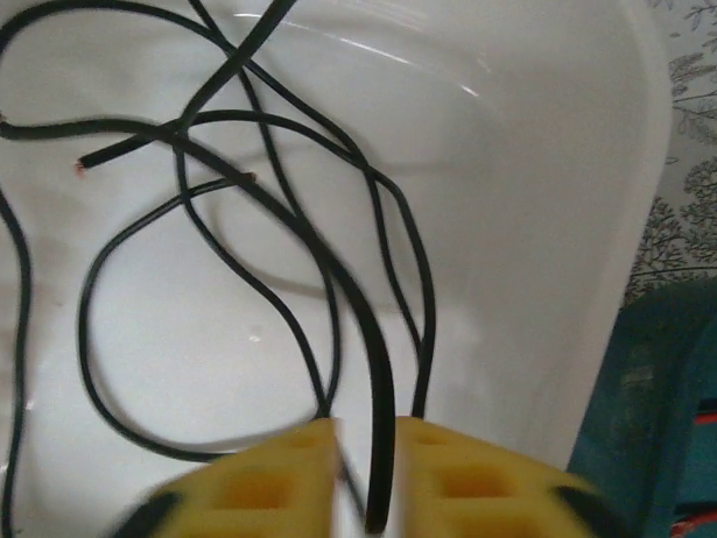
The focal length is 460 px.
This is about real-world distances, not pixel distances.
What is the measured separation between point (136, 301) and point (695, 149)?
0.682 feet

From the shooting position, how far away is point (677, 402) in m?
0.10

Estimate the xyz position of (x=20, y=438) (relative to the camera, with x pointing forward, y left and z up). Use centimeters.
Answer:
(15.5, 11.6, -5.8)

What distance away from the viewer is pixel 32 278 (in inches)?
6.35

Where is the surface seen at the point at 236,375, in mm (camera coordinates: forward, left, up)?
(158, 43, -37)

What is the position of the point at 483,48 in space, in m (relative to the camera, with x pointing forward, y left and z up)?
(0.163, -0.045, 0.080)

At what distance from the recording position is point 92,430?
158mm

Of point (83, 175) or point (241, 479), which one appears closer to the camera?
point (241, 479)

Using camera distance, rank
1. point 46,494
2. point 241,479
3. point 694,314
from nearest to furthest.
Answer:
point 241,479 < point 694,314 < point 46,494

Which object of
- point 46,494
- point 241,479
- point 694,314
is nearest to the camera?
point 241,479

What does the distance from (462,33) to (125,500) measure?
0.20 m

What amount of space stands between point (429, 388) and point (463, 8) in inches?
5.33

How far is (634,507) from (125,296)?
161 millimetres

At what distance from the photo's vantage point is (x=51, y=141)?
164 millimetres

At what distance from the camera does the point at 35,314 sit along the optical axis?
0.16 m

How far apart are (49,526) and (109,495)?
0.02 meters

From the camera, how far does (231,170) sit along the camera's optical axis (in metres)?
0.16

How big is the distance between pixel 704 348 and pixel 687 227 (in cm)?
8.1

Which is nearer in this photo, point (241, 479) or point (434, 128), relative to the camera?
point (241, 479)

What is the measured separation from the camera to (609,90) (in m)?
0.16

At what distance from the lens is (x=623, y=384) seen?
0.402 feet

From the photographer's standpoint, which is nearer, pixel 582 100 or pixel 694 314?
pixel 694 314

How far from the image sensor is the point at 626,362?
13.1 centimetres
